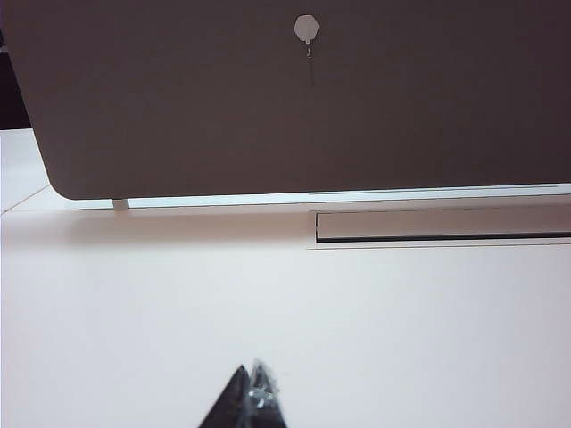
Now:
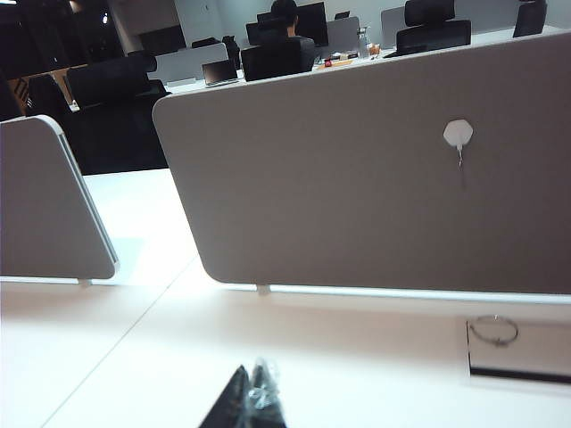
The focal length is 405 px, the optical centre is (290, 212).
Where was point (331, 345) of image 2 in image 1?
[191, 237]
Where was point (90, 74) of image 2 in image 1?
out of view
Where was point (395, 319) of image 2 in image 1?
[255, 217]
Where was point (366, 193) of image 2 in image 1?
[226, 89]
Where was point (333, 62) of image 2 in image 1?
hidden
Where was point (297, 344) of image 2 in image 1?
[155, 240]
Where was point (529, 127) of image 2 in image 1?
[362, 24]
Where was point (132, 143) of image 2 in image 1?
out of view
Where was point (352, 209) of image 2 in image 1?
[214, 106]
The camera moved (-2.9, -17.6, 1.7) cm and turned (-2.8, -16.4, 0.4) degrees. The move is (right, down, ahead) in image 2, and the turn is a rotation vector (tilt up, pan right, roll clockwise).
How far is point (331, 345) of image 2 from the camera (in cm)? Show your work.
In image 1: (191, 237)
Lens distortion: small
Without the rotation = (191, 237) rotated by (2.8, 16.4, -0.4) degrees = (309, 217)
Parallax in y = 217 - 345 = -128 px
Pixels from centre = 217 - 212 = 5 px
Depth = (focal length * move down - pixels from centre * move ahead) / parallax = (405 * (-17.6) - 5 * 1.7) / (-128) = (-7128 - 8.5) / (-128) = -7136.5 / (-128) = 55.8 cm
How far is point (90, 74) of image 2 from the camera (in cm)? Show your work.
In image 1: out of view, so can't triangulate
Depth by eye: about 167.5 cm
